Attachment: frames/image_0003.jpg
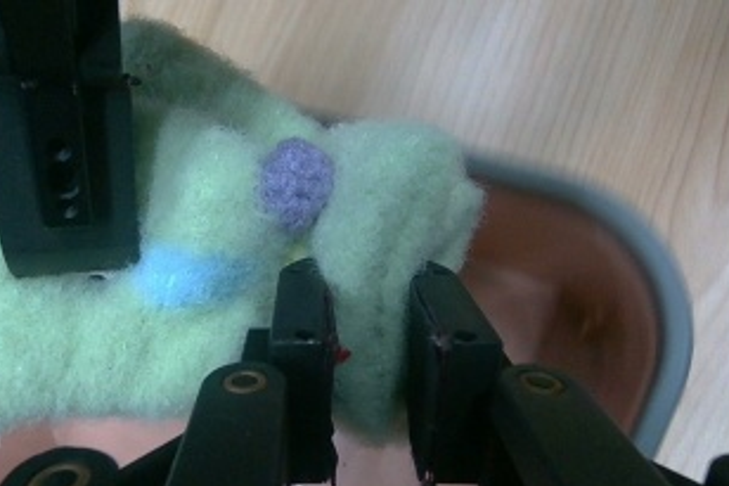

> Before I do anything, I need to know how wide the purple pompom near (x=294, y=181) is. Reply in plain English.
Just about 0.6 in.
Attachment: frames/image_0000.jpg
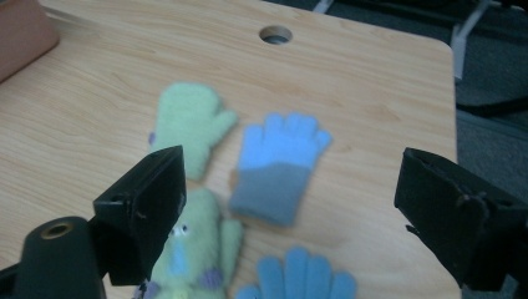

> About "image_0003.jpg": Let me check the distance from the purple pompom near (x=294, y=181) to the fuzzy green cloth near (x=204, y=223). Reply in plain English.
Just about 0.7 in.
